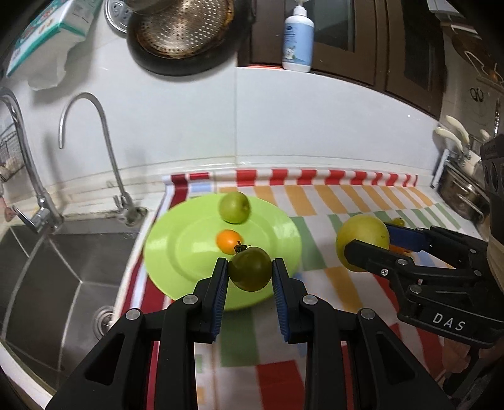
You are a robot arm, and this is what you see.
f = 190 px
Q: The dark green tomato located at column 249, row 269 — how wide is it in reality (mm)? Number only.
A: 27
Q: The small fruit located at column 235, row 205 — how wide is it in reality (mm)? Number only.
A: 48
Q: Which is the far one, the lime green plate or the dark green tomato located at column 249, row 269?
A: lime green plate
